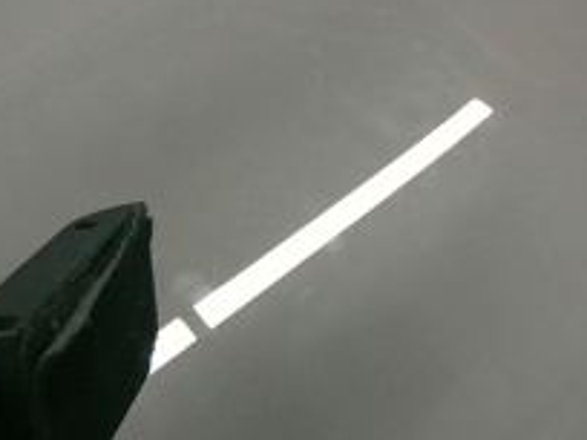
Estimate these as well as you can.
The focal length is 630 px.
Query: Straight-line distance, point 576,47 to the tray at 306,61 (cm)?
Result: 7.6 centimetres
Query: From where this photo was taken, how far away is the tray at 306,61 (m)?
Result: 0.164 metres
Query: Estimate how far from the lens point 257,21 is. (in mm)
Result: 169 millimetres
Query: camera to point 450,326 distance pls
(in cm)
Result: 13.4 centimetres
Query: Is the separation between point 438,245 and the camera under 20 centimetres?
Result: yes
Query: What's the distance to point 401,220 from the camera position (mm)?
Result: 145 millimetres
